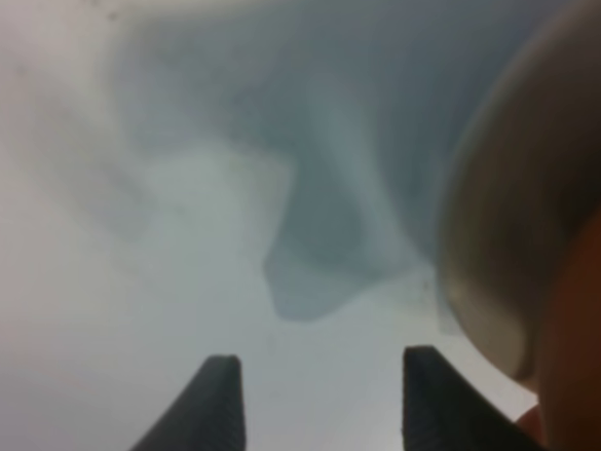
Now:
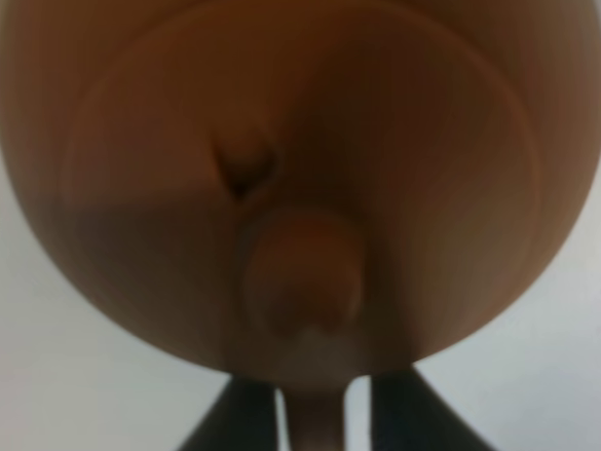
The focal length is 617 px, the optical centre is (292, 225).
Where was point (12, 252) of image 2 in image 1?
[342, 389]
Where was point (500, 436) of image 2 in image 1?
out of view
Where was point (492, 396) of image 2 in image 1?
out of view
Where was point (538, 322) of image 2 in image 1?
out of view
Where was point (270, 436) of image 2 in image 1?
on the gripper
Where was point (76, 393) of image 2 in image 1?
out of view
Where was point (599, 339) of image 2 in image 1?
out of view
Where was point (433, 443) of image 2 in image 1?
on the gripper
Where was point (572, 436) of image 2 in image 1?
out of view
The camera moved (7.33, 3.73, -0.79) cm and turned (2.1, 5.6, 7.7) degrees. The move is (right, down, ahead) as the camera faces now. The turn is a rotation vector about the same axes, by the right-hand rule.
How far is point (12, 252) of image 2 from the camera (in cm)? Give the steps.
In image 1: (342, 389)
Lens distortion: small
Corrected for the turn = (342, 389) rotated by (-2.1, -5.6, -7.7) degrees = (305, 408)
Parallax in x = 305 - 12 = 293 px
Pixels from centre = 305 - 292 = 13 px
Depth = (focal length × move right - pixels from centre × move ahead) / parallax = (617 × 7.33 - 13 × (-0.79)) / 293 = (4522.61 - (-10.27)) / 293 = 4532.88 / 293 = 15.5 cm
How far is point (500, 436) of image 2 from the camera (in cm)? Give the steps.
In image 1: out of view, so can't triangulate
Depth ≈ 20.9 cm
